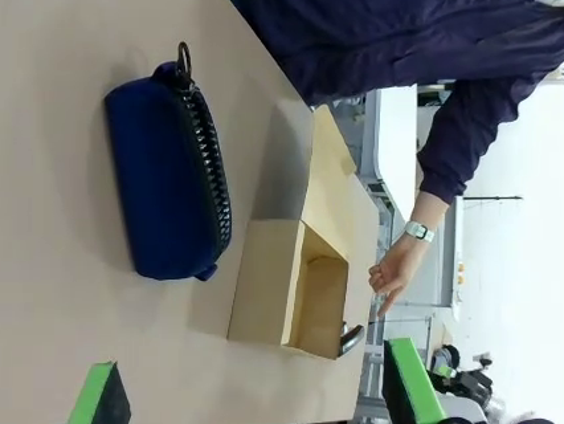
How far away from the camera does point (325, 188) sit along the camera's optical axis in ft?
2.510

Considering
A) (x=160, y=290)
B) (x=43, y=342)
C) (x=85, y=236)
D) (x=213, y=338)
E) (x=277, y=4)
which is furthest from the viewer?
(x=277, y=4)

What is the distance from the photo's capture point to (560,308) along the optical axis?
3.748 meters

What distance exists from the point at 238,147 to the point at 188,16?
0.204 m

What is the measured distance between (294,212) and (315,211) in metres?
0.131

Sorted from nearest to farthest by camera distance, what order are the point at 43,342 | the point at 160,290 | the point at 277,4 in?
the point at 43,342, the point at 160,290, the point at 277,4

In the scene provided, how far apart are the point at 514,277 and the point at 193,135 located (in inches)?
168.95

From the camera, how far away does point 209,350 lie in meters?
0.621

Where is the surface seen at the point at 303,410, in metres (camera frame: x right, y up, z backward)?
(0.048, -0.397, -0.906)

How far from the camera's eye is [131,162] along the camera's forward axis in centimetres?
45.5

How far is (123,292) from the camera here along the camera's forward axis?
0.478m

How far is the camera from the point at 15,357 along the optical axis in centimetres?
35.4

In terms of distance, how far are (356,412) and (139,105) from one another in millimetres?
2831

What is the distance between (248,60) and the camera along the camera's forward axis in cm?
71.2

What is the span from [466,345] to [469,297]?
0.441m

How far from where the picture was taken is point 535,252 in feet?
13.214

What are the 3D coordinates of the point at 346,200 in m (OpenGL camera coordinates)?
(0.118, 0.021, -0.875)

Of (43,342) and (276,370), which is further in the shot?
(276,370)

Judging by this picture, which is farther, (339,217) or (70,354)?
(339,217)

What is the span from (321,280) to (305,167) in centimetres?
21.3

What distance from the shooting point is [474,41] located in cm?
75.2

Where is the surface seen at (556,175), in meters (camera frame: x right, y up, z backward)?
(2.693, 0.367, -4.157)

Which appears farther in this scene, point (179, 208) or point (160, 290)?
point (160, 290)
